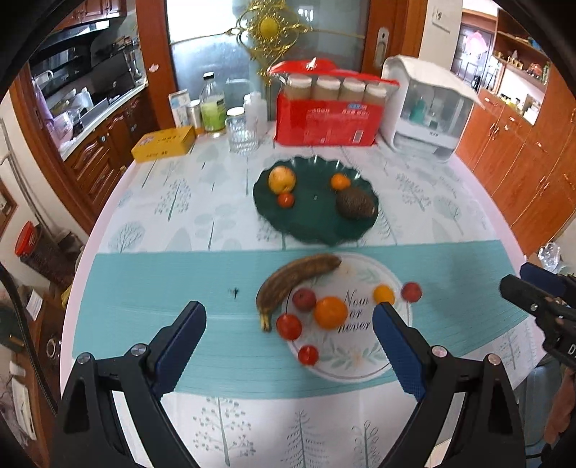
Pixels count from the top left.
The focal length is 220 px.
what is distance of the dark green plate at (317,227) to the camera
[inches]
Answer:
Approximately 15.2 inches
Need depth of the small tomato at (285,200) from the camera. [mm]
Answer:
Approximately 395 millimetres
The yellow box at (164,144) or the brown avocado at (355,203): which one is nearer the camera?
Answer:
The brown avocado
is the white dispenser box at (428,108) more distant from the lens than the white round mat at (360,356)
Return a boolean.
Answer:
True
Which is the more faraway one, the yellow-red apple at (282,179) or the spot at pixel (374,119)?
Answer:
The spot at pixel (374,119)
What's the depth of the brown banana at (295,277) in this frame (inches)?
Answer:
Approximately 11.9 inches
